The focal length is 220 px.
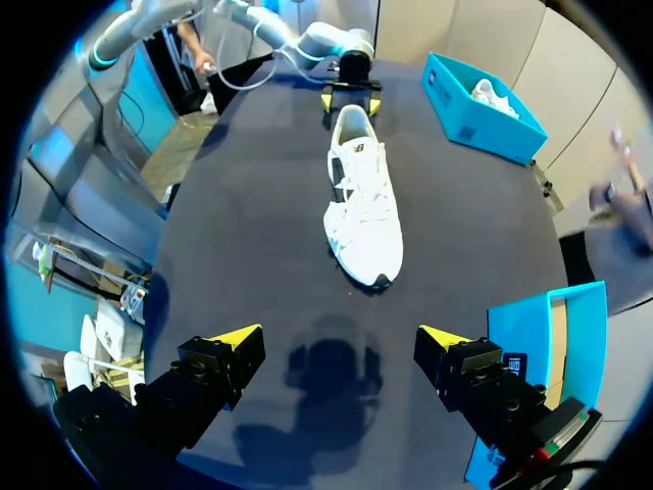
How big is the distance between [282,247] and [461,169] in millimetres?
417

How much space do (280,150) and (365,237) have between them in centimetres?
29.1

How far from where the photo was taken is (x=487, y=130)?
14.86 inches

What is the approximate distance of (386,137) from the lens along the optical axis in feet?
1.425

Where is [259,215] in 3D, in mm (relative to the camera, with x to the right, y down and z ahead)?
(-144, -62, 357)

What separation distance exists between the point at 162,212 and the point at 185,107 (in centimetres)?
229.4

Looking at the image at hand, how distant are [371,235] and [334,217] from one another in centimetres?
5.9

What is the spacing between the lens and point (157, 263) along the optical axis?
319mm

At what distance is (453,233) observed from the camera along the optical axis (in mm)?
352

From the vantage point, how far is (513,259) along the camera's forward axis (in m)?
0.336

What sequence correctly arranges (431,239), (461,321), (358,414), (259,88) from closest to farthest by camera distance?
(358,414), (461,321), (431,239), (259,88)

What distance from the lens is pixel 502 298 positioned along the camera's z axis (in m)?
0.309

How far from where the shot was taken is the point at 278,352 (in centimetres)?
28.0

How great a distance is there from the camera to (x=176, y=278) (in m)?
0.311

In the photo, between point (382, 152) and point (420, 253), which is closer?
point (382, 152)

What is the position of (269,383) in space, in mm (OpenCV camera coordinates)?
(-106, 196, 262)

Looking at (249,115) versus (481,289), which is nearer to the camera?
(481,289)

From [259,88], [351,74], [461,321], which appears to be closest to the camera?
[461,321]

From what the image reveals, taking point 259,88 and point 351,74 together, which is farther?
point 259,88

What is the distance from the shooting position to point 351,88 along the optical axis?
1.303ft

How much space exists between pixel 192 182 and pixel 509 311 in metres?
0.702

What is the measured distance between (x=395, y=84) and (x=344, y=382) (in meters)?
0.821

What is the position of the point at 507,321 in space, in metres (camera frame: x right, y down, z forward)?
(0.290, 0.122, 0.277)
